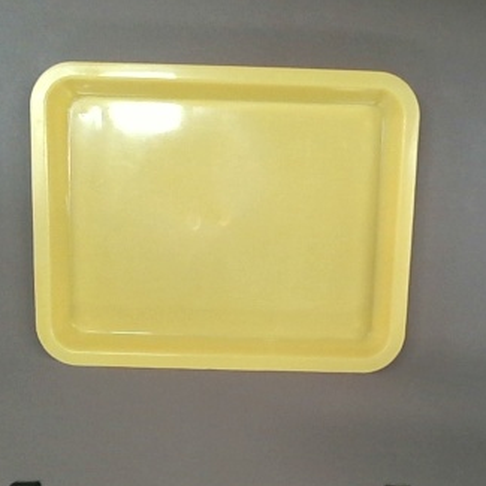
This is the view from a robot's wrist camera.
Q: The yellow tray at <60, 226> less wide than 20 cm? Reply YES or NO.
A: NO
Q: What's the depth to the yellow tray at <60, 226>? I need it in cm.
A: 52.5
